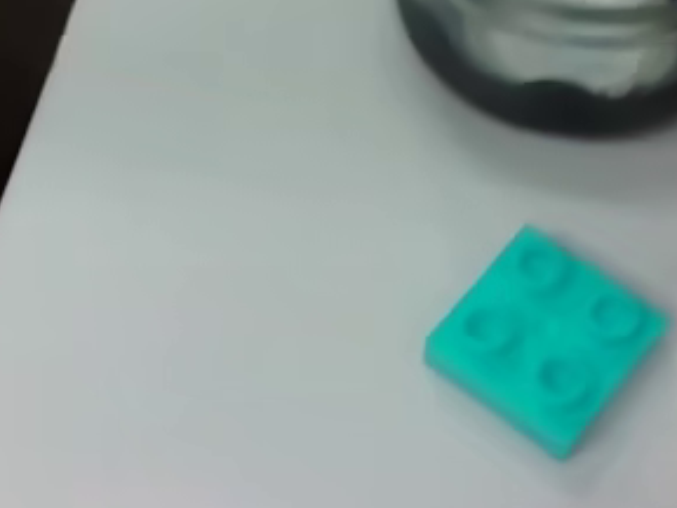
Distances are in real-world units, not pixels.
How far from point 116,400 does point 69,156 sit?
0.178 feet

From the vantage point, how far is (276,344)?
266 millimetres

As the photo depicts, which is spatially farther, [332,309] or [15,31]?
[15,31]

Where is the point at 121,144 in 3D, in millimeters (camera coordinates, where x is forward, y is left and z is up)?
(287, 44, 22)

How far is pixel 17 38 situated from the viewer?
1037 millimetres

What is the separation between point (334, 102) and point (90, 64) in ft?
0.173

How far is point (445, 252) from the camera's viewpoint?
27.2 centimetres

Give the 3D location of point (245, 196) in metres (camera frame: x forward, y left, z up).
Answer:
(0.280, 0.018, 0.011)

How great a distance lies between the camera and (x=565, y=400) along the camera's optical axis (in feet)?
0.821

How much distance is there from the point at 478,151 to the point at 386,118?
0.064ft

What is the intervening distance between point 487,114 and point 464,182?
15 mm

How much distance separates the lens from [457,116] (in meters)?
0.285

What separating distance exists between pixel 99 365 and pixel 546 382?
81 millimetres

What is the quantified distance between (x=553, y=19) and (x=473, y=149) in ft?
0.130

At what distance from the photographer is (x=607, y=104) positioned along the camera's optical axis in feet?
0.890

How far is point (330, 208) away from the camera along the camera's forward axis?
278 mm

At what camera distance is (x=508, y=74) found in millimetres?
267

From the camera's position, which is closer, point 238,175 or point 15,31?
point 238,175

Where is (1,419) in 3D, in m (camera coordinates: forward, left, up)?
(0.261, 0.062, -0.031)

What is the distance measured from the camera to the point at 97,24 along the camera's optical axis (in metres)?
0.300

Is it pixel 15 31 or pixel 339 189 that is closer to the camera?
pixel 339 189
